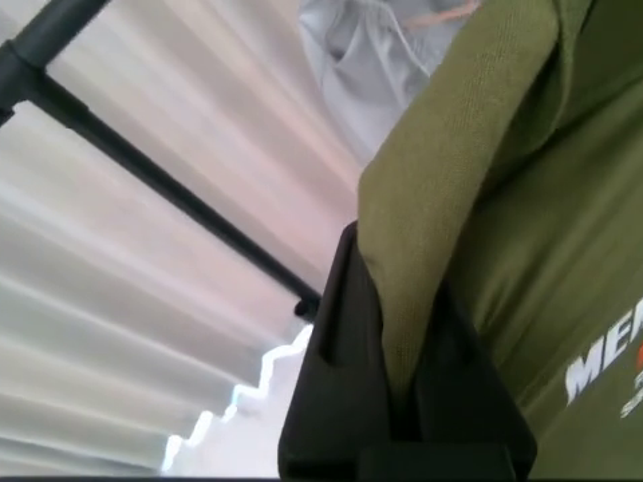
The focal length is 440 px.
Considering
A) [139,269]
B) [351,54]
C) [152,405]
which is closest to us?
[351,54]

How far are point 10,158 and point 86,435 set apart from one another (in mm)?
958

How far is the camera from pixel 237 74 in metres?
1.00

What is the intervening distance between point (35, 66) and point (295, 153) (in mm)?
866

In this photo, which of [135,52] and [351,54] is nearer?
[351,54]

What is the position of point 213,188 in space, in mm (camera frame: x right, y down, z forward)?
(-276, -136, 1137)

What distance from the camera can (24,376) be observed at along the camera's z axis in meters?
1.23

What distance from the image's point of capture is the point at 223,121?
3.440 feet

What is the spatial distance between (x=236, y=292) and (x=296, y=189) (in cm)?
38.1

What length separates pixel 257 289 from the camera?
4.497 feet

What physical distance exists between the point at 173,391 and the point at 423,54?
1.39 meters

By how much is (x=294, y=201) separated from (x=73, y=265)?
1.924ft

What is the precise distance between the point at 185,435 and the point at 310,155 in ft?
3.75

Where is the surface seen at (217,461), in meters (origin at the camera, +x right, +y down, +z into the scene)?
(-0.357, 0.764, 1.511)

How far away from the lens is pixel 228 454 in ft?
4.92

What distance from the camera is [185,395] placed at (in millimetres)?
1503

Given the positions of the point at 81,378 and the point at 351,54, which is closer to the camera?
the point at 351,54

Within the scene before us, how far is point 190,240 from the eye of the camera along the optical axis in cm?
119.9

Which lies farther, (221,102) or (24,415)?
(24,415)

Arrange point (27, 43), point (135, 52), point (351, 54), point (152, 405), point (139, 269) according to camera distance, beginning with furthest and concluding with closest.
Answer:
point (152, 405) > point (139, 269) > point (135, 52) > point (351, 54) > point (27, 43)

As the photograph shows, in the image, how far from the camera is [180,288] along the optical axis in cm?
127.3

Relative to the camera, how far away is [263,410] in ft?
4.94

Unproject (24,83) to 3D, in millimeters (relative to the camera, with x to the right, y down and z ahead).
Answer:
(-203, -108, 305)
